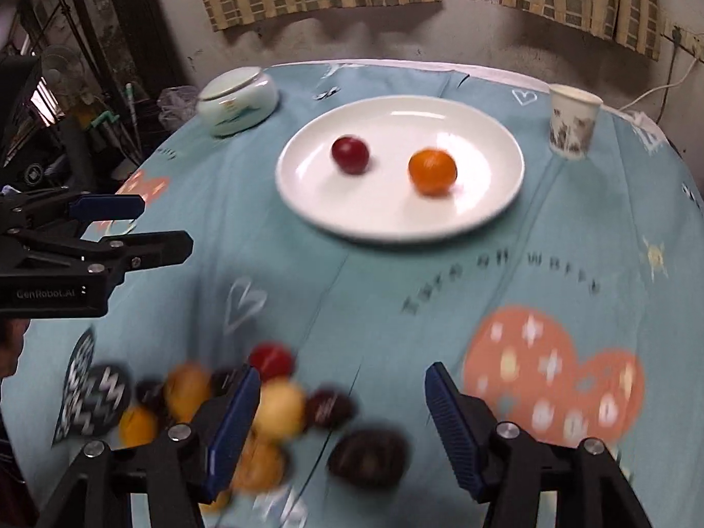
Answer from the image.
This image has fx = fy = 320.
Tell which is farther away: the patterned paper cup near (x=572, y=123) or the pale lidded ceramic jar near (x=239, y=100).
the pale lidded ceramic jar
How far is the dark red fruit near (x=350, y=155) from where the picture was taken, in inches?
11.6 inches
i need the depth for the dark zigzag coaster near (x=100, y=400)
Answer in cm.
23.0 centimeters
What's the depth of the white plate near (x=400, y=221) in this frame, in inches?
10.7 inches
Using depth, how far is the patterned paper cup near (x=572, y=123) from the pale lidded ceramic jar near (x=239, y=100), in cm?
44.7 centimeters
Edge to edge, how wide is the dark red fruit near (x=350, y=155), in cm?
4.1 centimeters
